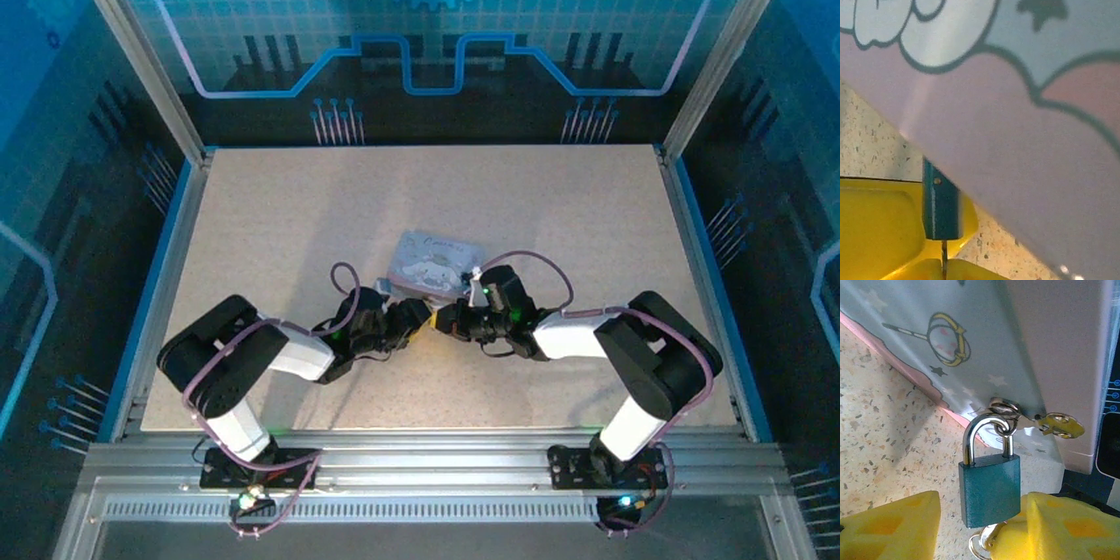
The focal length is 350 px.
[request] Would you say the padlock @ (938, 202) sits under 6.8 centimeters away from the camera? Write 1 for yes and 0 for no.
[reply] 0
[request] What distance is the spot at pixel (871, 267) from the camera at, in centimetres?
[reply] 7.9
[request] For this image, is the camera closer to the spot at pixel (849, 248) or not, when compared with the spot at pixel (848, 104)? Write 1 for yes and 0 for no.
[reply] 1
